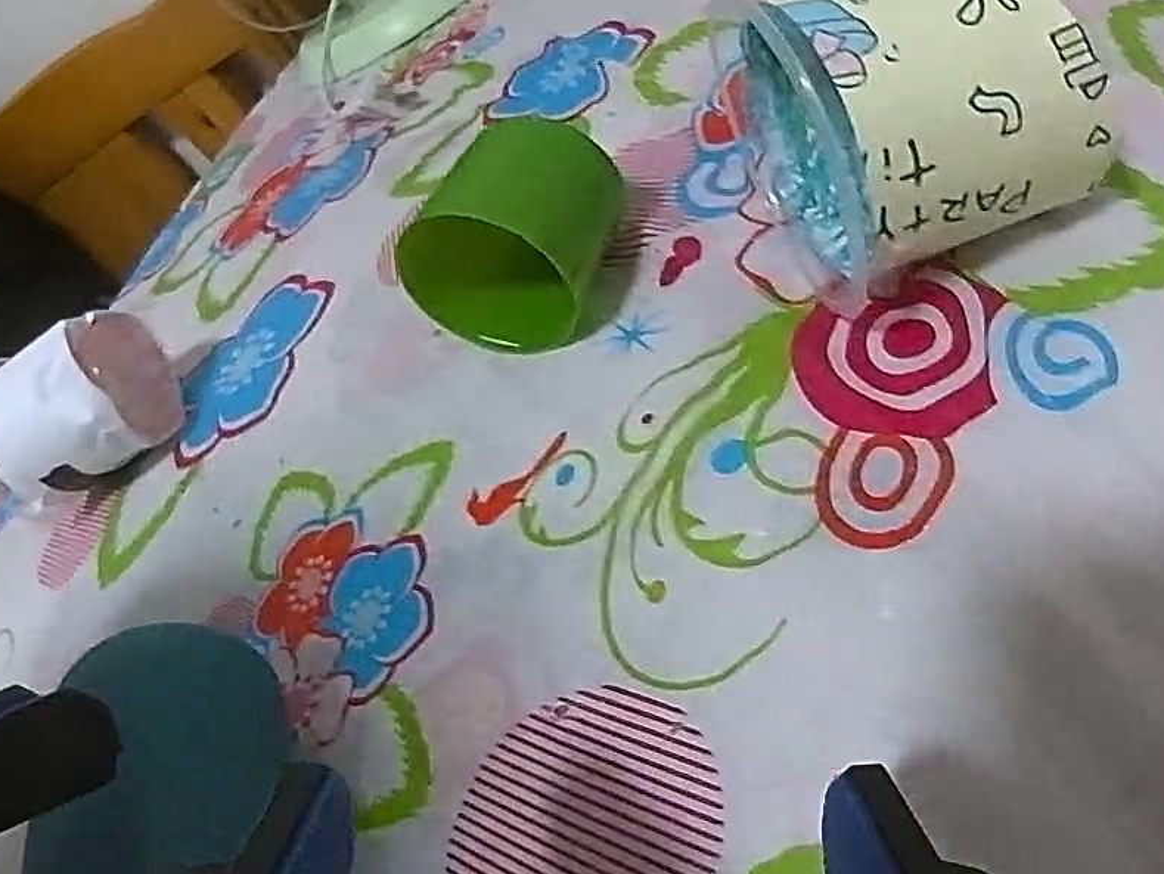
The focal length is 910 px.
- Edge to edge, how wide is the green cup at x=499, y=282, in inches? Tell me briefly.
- The span of the green cup at x=499, y=282 from edge to edge is 1.8 in.
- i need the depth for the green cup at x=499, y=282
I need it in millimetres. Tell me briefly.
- Looking through the camera, the green cup at x=499, y=282 is about 259 mm away.
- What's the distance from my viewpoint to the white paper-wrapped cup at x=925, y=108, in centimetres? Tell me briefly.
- The white paper-wrapped cup at x=925, y=108 is at a depth of 14.7 cm.
